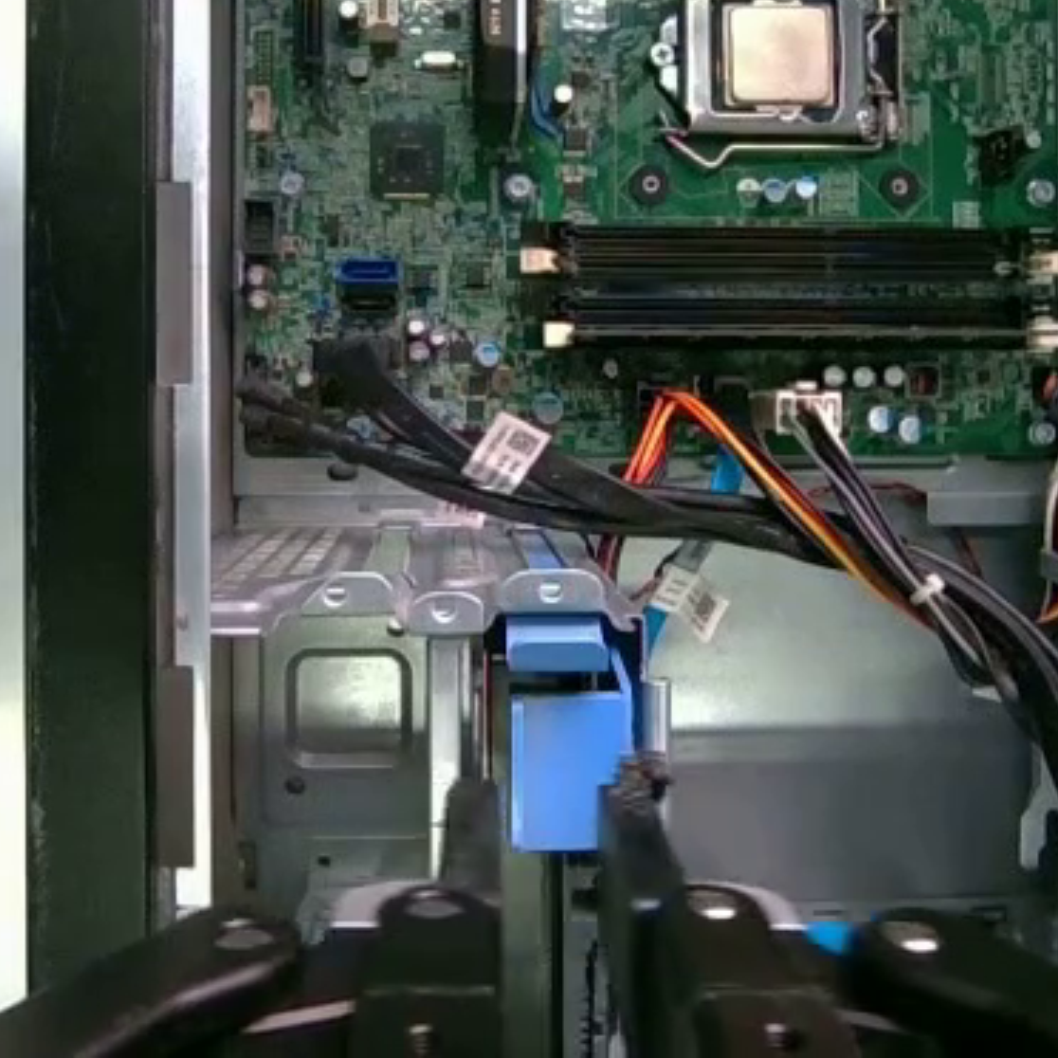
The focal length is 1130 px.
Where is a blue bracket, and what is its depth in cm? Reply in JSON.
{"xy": [570, 738], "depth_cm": 19.1}
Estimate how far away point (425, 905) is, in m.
0.110
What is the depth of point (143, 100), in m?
0.172
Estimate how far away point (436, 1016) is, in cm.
9.0
